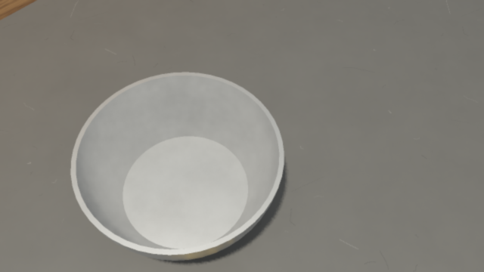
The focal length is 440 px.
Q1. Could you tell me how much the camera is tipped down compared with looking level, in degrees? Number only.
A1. 57

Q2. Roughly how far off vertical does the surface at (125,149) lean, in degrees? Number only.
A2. 28

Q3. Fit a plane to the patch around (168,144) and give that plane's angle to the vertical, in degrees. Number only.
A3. 90

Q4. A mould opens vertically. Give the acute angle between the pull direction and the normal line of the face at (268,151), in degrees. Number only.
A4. 74

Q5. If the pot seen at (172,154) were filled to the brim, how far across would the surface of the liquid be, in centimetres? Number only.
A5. 18.0

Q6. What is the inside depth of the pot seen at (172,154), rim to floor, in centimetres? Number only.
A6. 7.3

